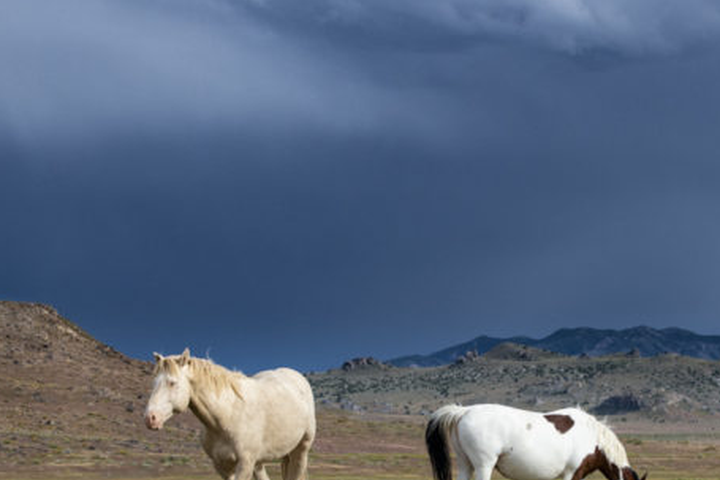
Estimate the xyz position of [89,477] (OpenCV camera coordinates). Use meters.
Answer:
(-13.05, 11.52, 71.08)

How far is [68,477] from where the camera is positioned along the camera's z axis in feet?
233

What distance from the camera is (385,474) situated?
74432 mm

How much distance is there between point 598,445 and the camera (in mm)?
28012

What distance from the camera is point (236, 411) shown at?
2434 cm

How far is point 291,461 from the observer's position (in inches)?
1049

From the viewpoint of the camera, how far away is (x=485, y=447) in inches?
1080

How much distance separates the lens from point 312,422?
27.1 metres

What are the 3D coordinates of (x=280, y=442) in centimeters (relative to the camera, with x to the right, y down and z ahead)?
(-138, 354, 2539)

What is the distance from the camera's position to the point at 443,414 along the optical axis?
2839 centimetres

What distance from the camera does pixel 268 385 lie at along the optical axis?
83.6 ft
